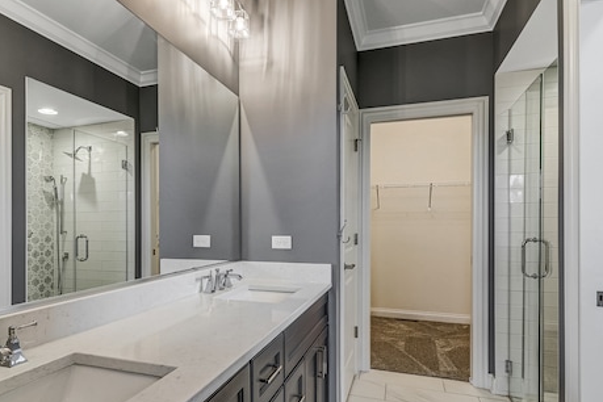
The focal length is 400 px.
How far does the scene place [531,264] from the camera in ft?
8.38

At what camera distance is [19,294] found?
3.32 ft

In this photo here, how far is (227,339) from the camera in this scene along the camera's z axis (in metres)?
1.15

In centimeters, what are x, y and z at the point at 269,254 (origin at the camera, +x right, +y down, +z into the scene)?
(-20, 33, 238)

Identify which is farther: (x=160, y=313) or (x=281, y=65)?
(x=281, y=65)

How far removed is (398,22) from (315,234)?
1.89 m

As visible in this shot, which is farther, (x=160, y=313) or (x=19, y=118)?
(x=160, y=313)

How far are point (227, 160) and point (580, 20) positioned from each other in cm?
168

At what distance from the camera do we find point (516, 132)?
283 cm

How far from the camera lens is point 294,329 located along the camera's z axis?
5.22 ft

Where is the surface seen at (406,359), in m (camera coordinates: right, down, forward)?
(0.92, 1.41, 3.56)

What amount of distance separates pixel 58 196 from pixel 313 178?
1.45 metres

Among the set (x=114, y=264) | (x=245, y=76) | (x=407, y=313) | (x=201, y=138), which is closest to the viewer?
(x=114, y=264)

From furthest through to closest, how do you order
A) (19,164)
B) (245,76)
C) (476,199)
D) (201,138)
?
(476,199) → (245,76) → (201,138) → (19,164)

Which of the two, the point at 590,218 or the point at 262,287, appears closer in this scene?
the point at 590,218

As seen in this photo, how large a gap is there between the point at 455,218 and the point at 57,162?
4553 mm

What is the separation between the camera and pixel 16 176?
1006 mm

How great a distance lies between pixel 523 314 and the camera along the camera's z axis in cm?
275

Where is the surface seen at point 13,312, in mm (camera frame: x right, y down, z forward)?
(-782, 301, 980)

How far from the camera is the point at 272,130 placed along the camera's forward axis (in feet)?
7.97

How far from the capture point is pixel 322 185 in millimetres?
2318

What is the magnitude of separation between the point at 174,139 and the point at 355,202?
168cm

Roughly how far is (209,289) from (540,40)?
2.27 meters
